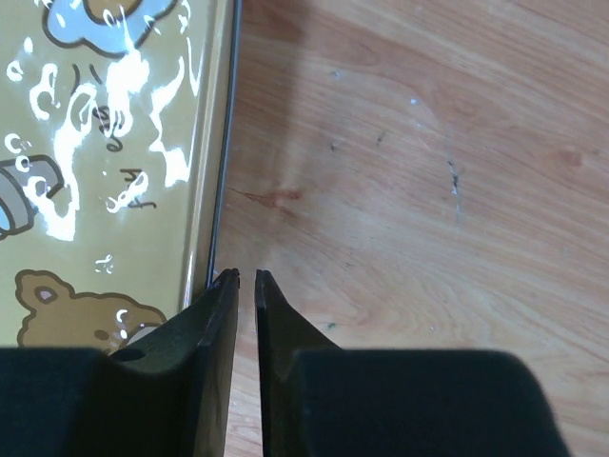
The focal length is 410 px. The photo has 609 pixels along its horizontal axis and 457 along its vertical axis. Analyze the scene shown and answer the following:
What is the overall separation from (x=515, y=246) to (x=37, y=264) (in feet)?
0.649

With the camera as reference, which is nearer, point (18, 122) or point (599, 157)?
point (18, 122)

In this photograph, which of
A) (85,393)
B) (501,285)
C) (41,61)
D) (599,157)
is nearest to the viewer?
(85,393)

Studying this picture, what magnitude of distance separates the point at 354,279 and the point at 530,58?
0.105 meters

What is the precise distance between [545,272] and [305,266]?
0.101m

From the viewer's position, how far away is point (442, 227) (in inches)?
6.83

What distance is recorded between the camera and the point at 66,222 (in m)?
0.154

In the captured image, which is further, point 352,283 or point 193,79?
point 352,283

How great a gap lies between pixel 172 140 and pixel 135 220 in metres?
0.035

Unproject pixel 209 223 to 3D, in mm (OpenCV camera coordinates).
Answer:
(-39, -2, 164)

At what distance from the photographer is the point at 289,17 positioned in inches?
5.60

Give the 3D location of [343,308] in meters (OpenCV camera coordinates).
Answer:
(0.017, 0.036, 0.188)

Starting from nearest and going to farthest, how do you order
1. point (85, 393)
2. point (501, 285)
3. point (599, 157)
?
1. point (85, 393)
2. point (599, 157)
3. point (501, 285)

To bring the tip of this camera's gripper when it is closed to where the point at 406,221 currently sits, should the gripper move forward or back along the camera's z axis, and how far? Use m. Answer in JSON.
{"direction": "forward", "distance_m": 0.025}

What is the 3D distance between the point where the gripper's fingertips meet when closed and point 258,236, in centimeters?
3.0

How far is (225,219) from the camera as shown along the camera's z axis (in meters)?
0.171

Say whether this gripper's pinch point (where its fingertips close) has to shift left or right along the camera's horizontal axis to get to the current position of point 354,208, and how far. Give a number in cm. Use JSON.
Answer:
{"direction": "right", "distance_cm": 4.1}

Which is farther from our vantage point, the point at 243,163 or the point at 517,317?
the point at 517,317

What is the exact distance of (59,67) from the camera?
136mm

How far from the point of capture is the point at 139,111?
0.143 meters

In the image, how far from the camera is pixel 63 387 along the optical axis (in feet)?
0.102

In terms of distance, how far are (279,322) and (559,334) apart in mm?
158

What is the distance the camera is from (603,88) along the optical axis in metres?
0.154

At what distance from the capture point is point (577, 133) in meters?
0.160

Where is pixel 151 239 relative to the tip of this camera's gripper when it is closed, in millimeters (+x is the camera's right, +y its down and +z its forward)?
(-39, -14, 10)

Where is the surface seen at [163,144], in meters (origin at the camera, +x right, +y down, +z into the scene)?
(-0.052, -0.031, 0.147)

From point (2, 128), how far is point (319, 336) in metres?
0.142
